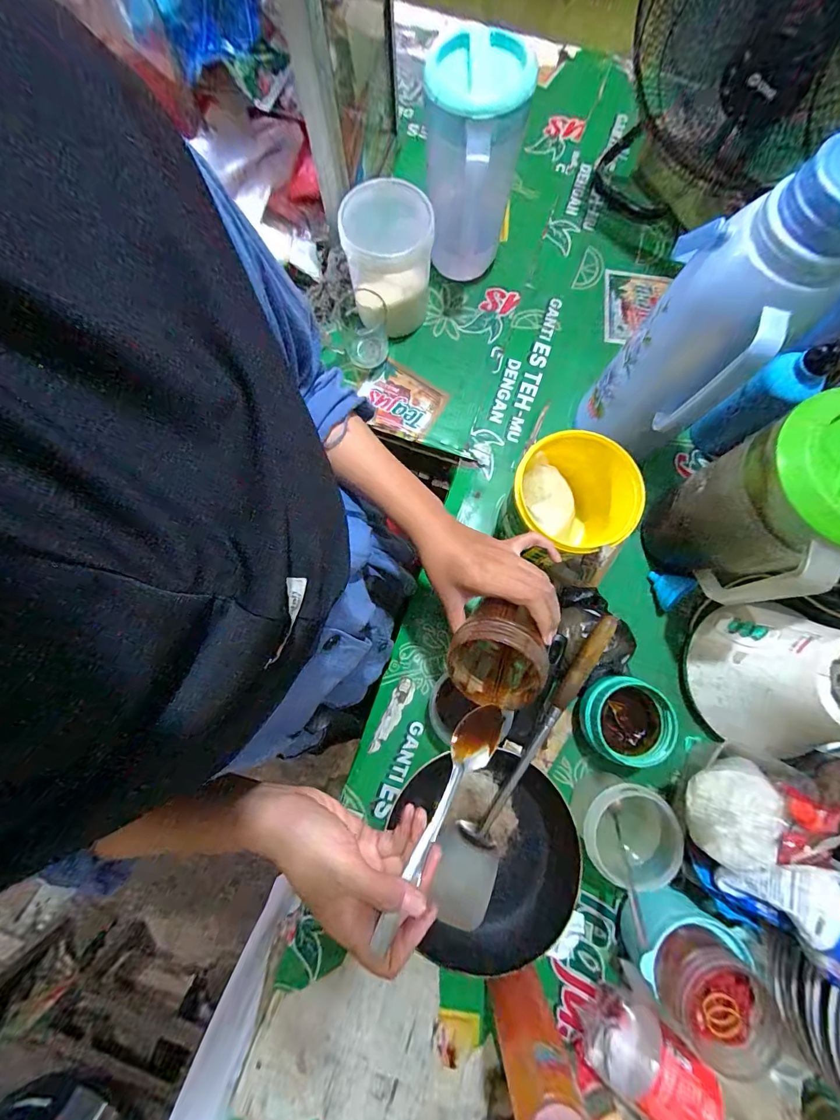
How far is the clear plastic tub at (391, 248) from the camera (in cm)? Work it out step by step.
Edge pixels: (389, 177), (389, 339)
Real size ~ 23.3 cm
Apparent size = 339 - 177 = 162 px
Focal length ~ 410 px
Depth = focal length * real size / apparent size = 410 * 23.3 / 162 = 59.0 cm
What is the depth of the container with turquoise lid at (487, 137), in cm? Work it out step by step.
Edge pixels: (493, 27), (436, 270)
Real size ~ 34.2 cm
Apparent size = sqrt((493 - 436)**2 + (270 - 27)**2) = 250 px
Depth = focal length * real size / apparent size = 410 * 34.2 / 250 = 56.1 cm
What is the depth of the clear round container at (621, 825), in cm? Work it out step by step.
Edge pixels: (625, 781), (625, 890)
Real size ~ 13.0 cm
Apparent size = 890 - 781 = 109 px
Depth = focal length * real size / apparent size = 410 * 13.0 / 109 = 48.9 cm
